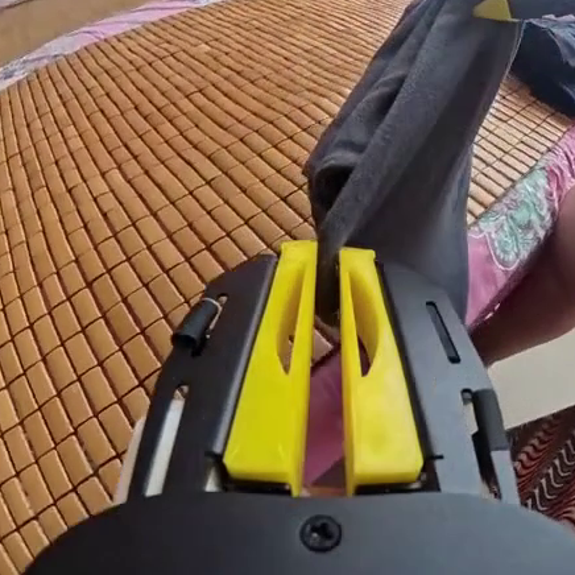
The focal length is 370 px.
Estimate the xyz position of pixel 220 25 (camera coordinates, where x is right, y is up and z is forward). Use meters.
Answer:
(-0.198, 0.684, 0.829)

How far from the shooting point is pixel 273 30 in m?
0.795

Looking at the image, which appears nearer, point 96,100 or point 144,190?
point 144,190

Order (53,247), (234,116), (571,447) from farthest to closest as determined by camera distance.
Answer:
1. (234,116)
2. (53,247)
3. (571,447)

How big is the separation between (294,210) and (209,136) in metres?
0.226

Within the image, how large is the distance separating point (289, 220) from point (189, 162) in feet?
0.669

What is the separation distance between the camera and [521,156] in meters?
0.531

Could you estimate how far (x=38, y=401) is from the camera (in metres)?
0.365

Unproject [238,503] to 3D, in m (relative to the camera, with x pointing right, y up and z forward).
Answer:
(-0.009, -0.035, 0.056)

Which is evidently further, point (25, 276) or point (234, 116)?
point (234, 116)

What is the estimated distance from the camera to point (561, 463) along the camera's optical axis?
374mm

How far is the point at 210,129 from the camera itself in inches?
23.20

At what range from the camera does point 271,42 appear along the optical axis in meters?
0.759

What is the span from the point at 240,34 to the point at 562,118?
787 millimetres

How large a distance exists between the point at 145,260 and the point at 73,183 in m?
0.230

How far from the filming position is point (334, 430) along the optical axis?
35.1 centimetres

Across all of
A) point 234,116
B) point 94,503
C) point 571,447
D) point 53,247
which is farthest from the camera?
point 234,116

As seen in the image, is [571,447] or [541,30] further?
[541,30]

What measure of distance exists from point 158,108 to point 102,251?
0.333 meters

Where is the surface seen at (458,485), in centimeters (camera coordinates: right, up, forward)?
(3.0, -3.7, 5.8)

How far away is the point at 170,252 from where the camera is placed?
1.500ft

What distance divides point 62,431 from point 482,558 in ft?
1.384

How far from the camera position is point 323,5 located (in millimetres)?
896
